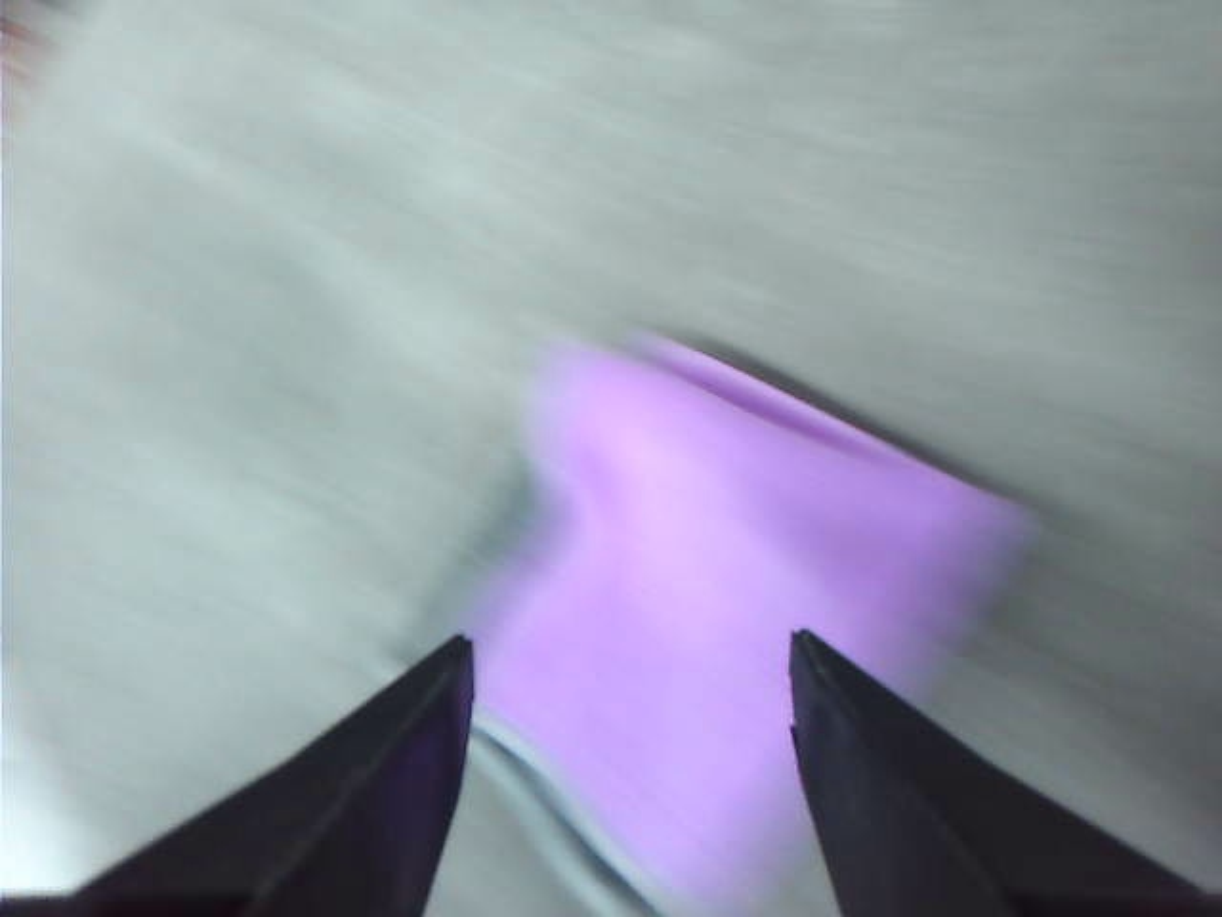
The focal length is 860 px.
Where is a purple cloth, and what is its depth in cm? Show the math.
Position in the image: (745, 575)
Opposite edges: (590, 839), (805, 404)
Span in pixels = sqrt((805 - 590)^2 + (839 - 404)^2) = 485 px
Real span ≈ 12.3 cm
Depth = focal length * real span / span in pixels = 860 * 12.3 / 485 = 21.8 cm
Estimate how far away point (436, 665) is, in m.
0.113
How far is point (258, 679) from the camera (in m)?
0.316
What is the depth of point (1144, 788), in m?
0.180
